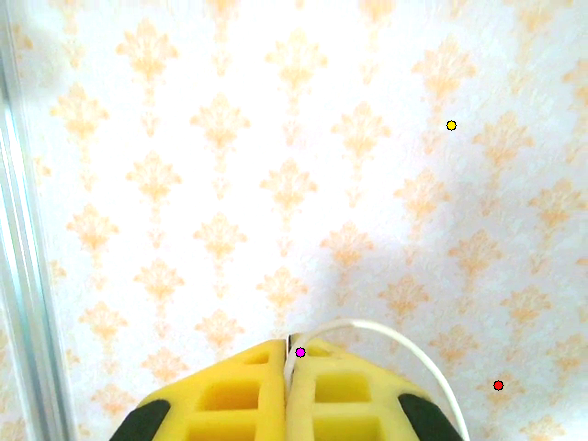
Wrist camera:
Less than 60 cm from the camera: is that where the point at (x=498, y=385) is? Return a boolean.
True
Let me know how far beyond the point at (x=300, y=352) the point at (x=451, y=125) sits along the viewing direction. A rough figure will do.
It's 28 cm deeper.
